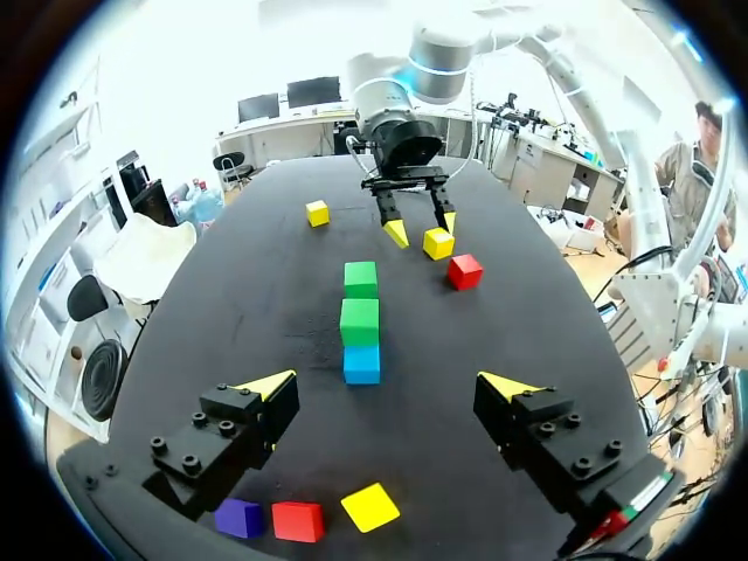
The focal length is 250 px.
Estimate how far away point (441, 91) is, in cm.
31.1
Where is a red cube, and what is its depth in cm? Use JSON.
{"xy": [465, 271], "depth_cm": 27.9}
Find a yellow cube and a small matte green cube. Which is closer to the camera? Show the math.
Yellow cube: pixel (437, 240), depth: about 32.1 cm
Small matte green cube: pixel (359, 275), depth: about 23.0 cm
Depths: 23.0 < 32.1
Closer: small matte green cube
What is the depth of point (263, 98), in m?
2.10
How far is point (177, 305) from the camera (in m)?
0.27
